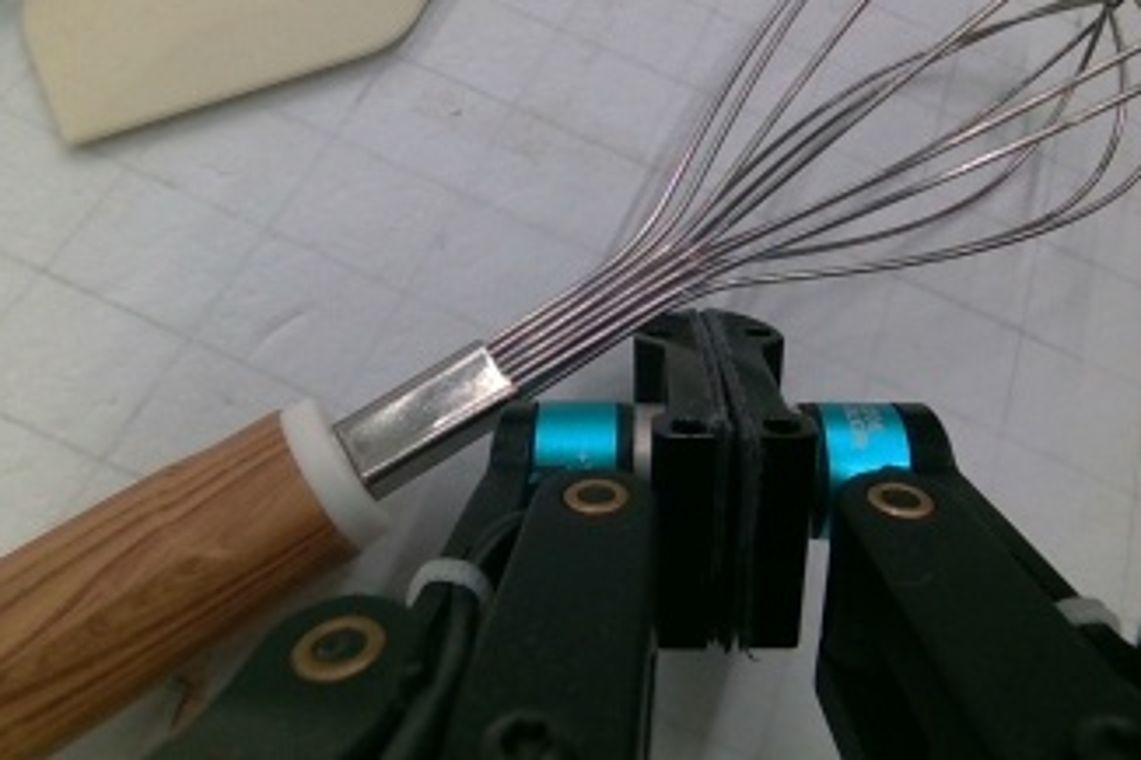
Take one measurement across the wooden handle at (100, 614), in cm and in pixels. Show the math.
Actual span ≈ 2.0 cm
Endpoints: (53, 530), (142, 689)
Span in the image = √((142 − 53)² + (689 − 530)²) = 182 px
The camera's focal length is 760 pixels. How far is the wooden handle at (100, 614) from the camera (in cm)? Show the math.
Distance from the camera = focal length × actual span / span in the image = 760 × 2.0 / 182 = 8.4 cm
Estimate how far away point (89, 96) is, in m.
0.116
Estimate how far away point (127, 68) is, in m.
0.119
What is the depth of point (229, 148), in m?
0.120
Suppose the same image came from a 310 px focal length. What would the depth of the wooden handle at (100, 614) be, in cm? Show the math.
Distance from the camera = focal length × actual span / span in the image = 310 × 2.0 / 182 = 3.4 cm
